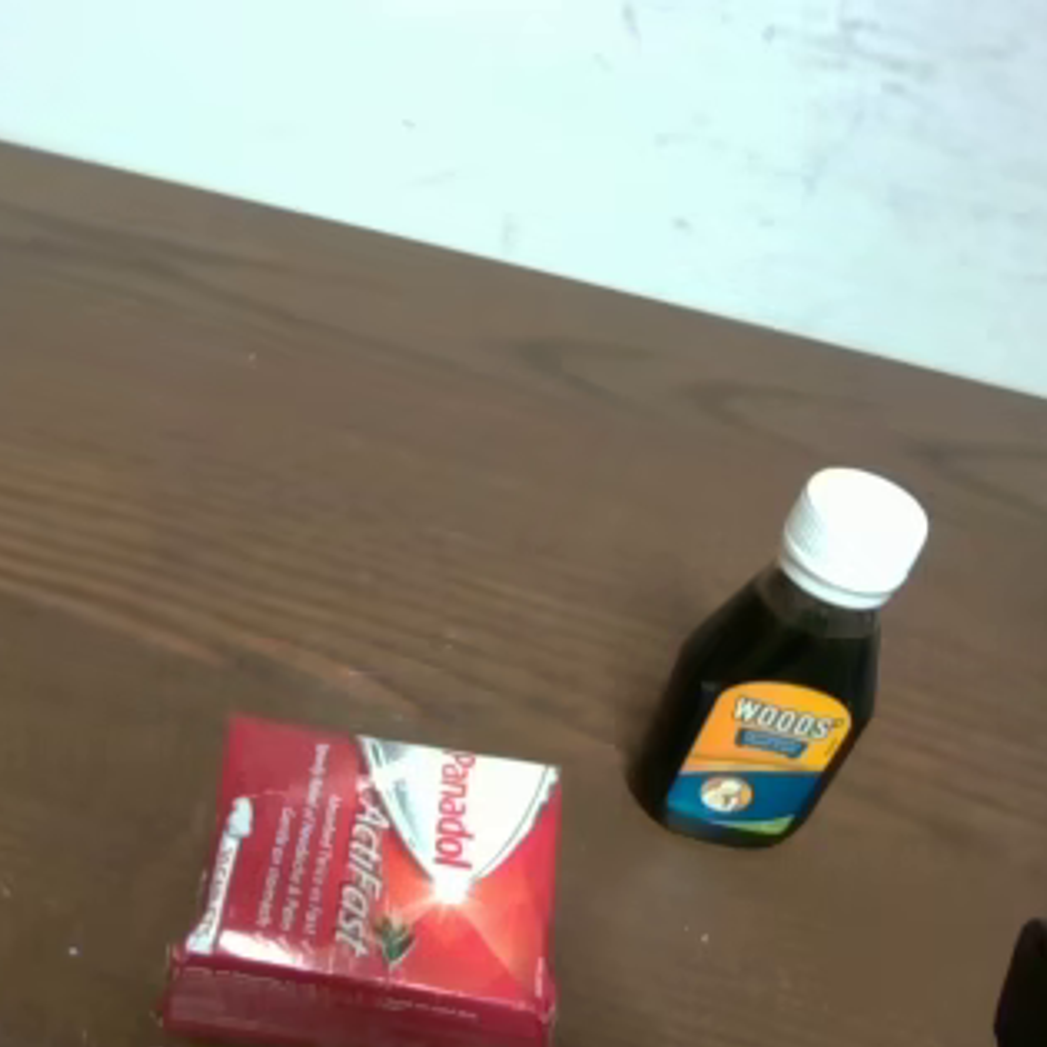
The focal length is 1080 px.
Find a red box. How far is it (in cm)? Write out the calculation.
Position in the image: (373, 899)
Endpoints: (209, 875), (551, 924)
Size in the image = √((551 - 209)² + (924 - 875)²) = 345 px
Actual size ≈ 7.7 cm
Depth = focal length × actual size / size in the image = 1080 × 7.7 / 345 = 24.1 cm
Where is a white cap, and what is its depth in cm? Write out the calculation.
Position in the image: (855, 533)
Endpoints: (821, 599), (881, 480)
Size in the image = √((881 - 821)² + (599 - 480)²) = 133 px
Actual size ≈ 3.2 cm
Depth = focal length × actual size / size in the image = 1080 × 3.2 / 133 = 26.0 cm
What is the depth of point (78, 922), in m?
0.258
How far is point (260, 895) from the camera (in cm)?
23.4
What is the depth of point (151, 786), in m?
0.291
